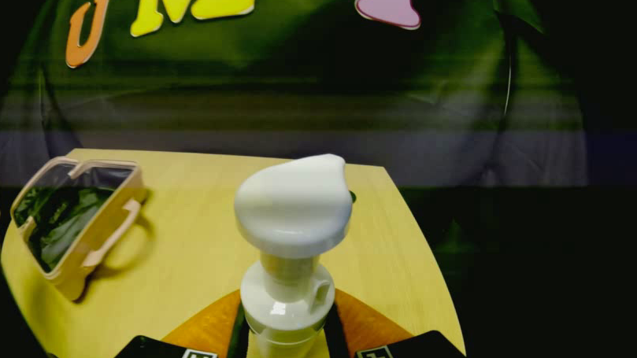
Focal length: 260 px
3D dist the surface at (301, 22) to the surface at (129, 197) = 54.3 cm
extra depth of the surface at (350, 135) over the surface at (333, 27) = 15.9 cm
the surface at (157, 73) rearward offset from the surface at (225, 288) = 24.2 cm
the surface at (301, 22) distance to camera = 49.4 cm
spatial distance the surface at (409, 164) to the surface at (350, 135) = 21.2 cm
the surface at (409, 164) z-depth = 73.3 cm
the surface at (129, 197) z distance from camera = 33.8 cm
